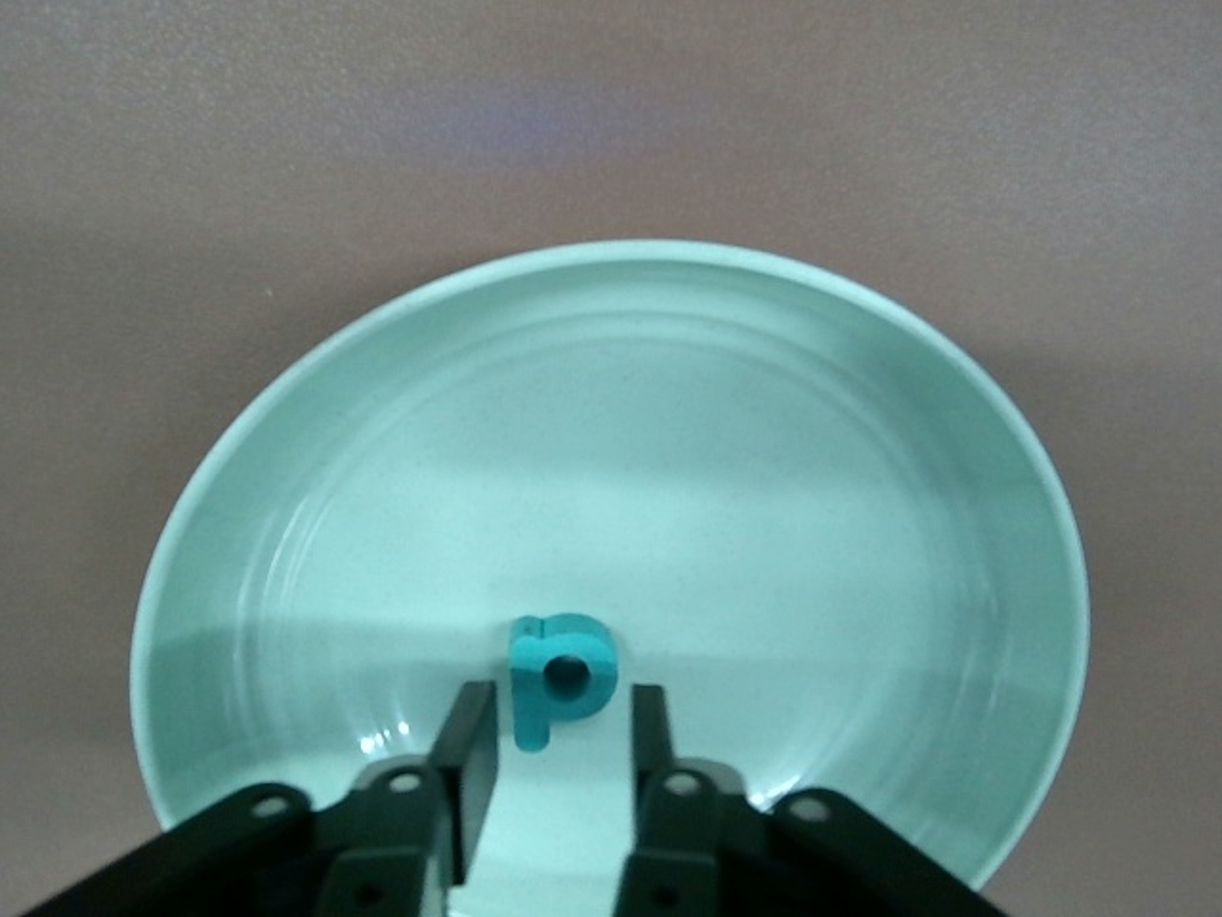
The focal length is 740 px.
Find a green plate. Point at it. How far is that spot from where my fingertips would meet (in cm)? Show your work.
Where the fingertips would meet: pixel (567, 730), depth ~ 16.4 cm
Green plate: pixel (711, 449), depth ~ 15.9 cm
Ahead = object depth - fingertip depth = 15.9 - 16.4 = -0.5 cm
Right of the fingertips ~ 3.1 cm
Down from the fingertips ~ -6.2 cm
Distance = sqrt(ahead**2 + right**2 + down**2) = sqrt((-0.5)**2 + 3.1**2 + (-6.2)**2) = 6.9 cm
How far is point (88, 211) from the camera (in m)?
0.14
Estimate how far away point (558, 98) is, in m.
0.14
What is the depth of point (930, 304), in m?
0.16
